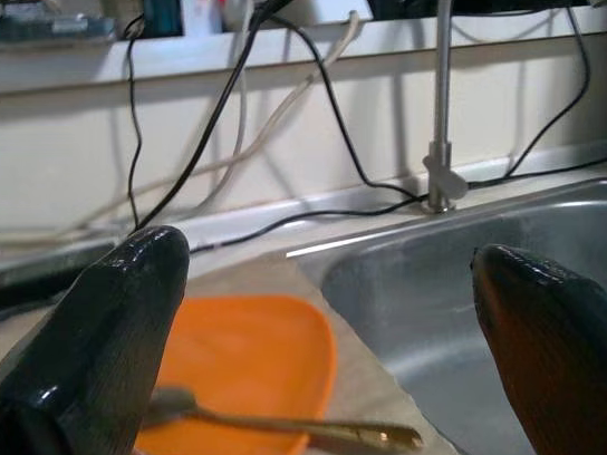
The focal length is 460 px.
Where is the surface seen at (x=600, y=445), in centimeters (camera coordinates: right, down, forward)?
(4.2, 3.0, 6.5)

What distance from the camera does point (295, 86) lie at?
0.543 m

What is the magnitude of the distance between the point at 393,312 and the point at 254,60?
33.5 centimetres

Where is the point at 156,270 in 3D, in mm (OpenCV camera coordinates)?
(-27, 8, 82)

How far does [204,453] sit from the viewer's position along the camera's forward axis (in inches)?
9.53

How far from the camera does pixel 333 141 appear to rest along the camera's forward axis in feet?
1.908

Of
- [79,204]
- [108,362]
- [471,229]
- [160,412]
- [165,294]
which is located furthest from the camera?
[471,229]

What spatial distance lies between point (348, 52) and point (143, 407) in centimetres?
50.8

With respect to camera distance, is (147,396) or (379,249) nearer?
(147,396)

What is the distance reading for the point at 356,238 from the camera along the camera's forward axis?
53.6 centimetres

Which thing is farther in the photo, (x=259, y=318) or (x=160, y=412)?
(x=259, y=318)

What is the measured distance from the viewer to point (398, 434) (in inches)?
9.24

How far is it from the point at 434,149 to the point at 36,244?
1.559ft

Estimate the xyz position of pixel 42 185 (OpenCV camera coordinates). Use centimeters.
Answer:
(-27.7, -4.5, 47.1)

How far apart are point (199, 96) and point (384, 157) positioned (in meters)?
0.260

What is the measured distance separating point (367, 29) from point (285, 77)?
11.1 centimetres

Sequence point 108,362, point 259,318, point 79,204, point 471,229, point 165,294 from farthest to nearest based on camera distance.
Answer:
point 471,229, point 79,204, point 259,318, point 165,294, point 108,362

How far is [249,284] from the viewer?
42.0 cm

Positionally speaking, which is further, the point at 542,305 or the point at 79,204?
the point at 79,204

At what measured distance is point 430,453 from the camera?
9.13 inches

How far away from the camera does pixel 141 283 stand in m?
0.075

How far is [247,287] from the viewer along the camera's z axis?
41.5 cm

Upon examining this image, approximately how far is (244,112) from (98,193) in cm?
18.8
